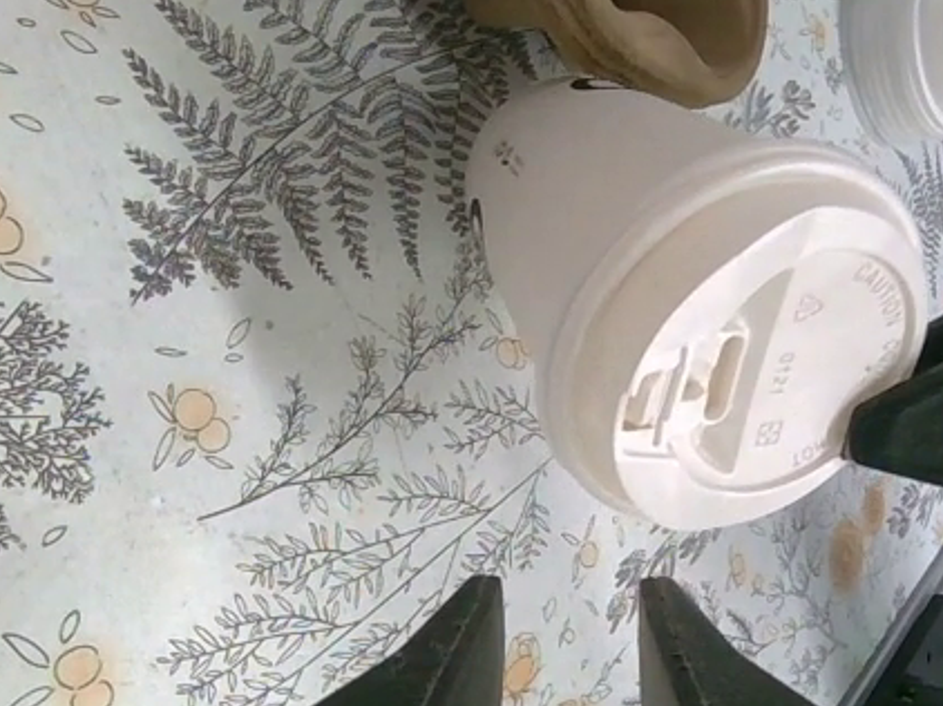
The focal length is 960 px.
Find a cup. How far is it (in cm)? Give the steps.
Pixel: (705, 251)
Endpoints: (622, 511), (731, 131)
Size in pixels = √((731 - 622)² + (511 - 131)²) = 395 px
Physical size ≈ 7.7 cm
Distance = focal length × physical size / size in pixels = 960 × 7.7 / 395 = 18.7 cm
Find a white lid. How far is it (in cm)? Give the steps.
Pixel: (758, 327)
Endpoints: (618, 506), (878, 184)
Size in pixels = √((878 - 618)² + (506 - 184)²) = 414 px
Physical size ≈ 8.1 cm
Distance = focal length × physical size / size in pixels = 960 × 8.1 / 414 = 18.8 cm
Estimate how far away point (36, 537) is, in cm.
19.5
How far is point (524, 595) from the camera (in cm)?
30.7
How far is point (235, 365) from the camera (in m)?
0.229
